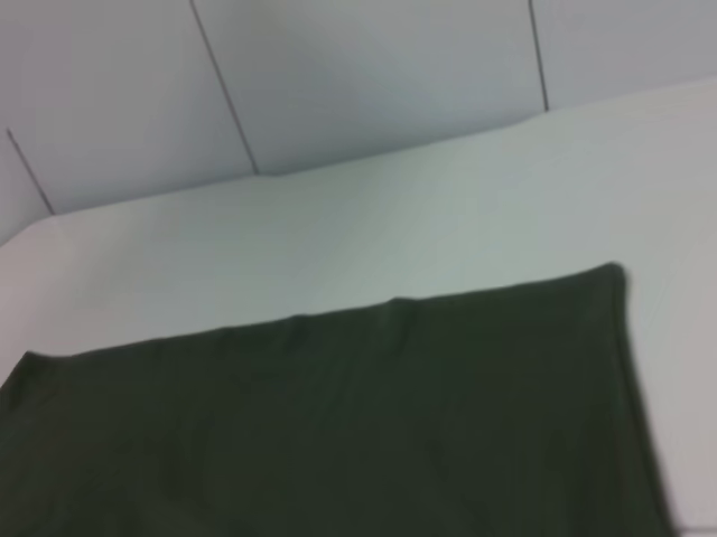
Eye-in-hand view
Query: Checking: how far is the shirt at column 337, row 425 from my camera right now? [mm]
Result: 438 millimetres.
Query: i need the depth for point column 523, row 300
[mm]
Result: 498 millimetres.
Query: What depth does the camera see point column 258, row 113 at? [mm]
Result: 898 millimetres.
